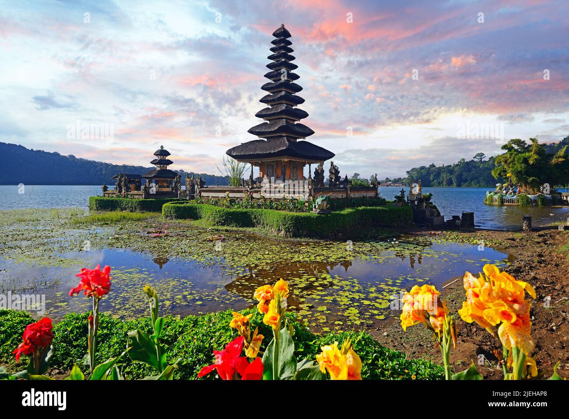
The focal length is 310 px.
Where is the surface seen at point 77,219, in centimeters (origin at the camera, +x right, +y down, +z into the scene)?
(-1645, 78, 2428)

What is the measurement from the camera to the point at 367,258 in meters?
12.1

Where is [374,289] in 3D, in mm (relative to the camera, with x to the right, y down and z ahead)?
(2475, 2199, 8359)

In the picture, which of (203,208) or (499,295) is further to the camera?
(203,208)

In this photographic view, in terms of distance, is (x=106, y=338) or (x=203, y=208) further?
(x=203, y=208)

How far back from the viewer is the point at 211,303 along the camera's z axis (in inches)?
293

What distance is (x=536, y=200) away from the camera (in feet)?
150

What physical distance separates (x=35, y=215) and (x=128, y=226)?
14.6 metres

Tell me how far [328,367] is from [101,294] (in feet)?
5.03

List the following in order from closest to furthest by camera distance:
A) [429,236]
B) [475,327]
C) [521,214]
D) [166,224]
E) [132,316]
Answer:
[475,327]
[132,316]
[429,236]
[166,224]
[521,214]

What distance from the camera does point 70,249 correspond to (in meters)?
13.6

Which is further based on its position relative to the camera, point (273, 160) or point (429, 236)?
point (273, 160)

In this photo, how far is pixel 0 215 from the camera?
93.7 feet

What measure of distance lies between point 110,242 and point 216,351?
16662mm

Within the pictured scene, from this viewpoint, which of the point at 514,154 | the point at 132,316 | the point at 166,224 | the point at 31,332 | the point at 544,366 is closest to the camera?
the point at 31,332

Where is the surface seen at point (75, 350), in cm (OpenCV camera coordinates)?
(-299, 201, 436)

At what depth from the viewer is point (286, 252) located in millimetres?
12945

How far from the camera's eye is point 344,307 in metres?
7.08

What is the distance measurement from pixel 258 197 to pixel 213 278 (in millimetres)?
12988

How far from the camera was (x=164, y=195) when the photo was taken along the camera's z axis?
3828cm

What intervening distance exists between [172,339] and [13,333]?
2.79 m

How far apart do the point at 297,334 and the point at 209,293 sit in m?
5.02

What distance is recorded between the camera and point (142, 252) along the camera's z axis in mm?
13227
